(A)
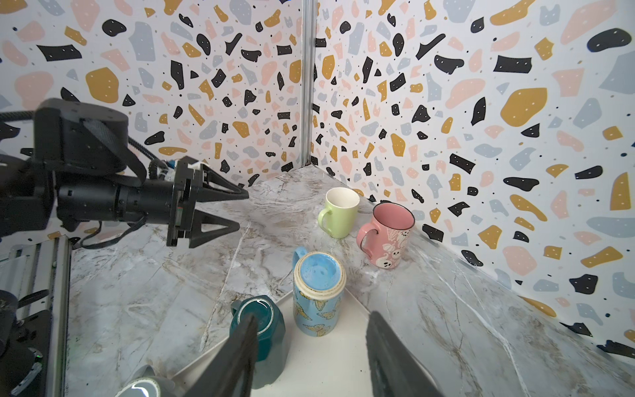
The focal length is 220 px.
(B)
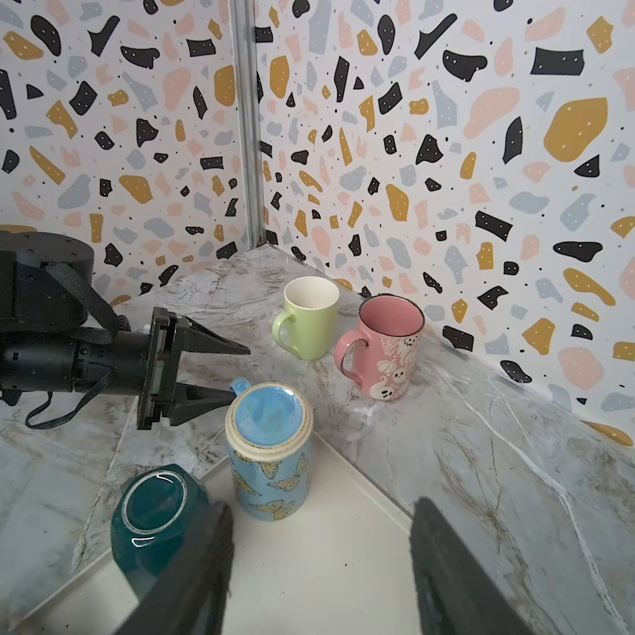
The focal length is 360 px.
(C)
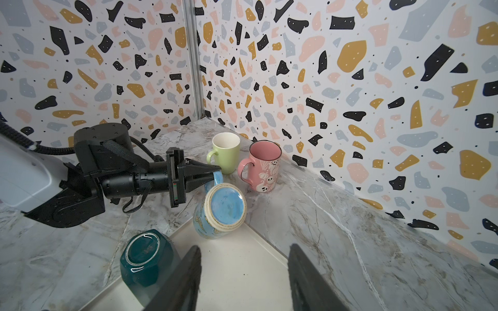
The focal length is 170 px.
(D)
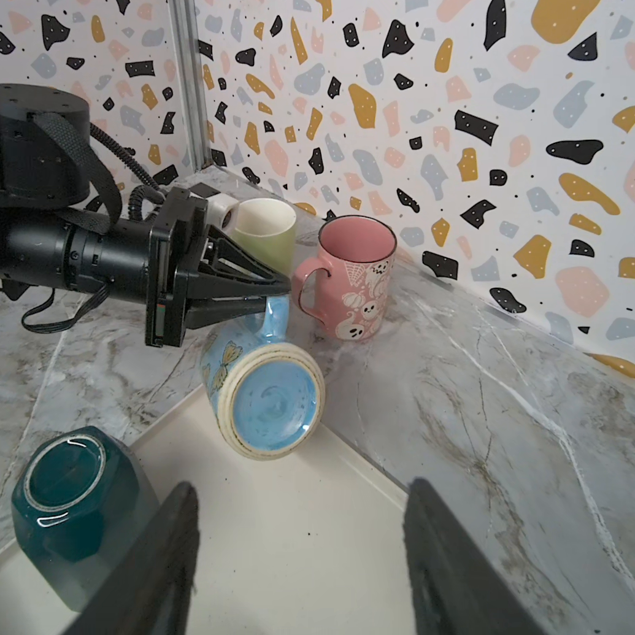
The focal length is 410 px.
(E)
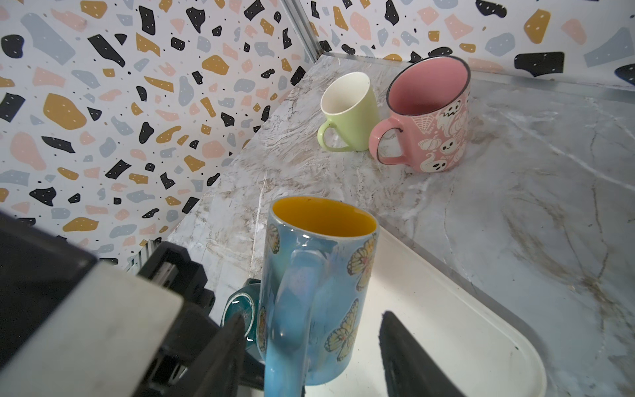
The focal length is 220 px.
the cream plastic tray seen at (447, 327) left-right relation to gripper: Right
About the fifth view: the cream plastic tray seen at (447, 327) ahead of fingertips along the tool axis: 94mm
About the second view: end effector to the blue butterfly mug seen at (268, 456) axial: 164mm
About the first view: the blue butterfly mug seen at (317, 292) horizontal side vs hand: Right
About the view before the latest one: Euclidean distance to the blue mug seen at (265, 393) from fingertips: 204mm
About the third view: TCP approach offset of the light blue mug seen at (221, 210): 170mm
